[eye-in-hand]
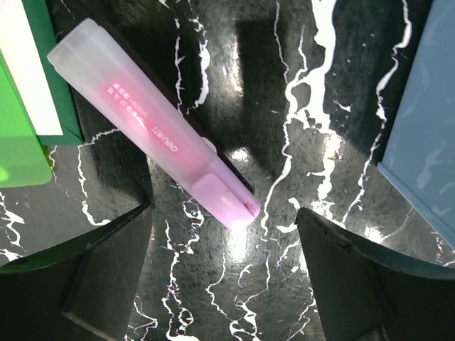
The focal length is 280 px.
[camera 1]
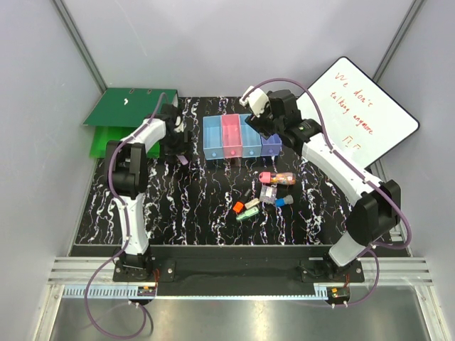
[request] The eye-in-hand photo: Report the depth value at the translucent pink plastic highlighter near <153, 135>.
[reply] About 11.5 cm from the camera.
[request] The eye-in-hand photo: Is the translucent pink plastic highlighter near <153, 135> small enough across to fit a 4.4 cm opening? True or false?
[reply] true
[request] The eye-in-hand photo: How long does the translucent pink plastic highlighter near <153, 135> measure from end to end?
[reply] close to 11.3 cm
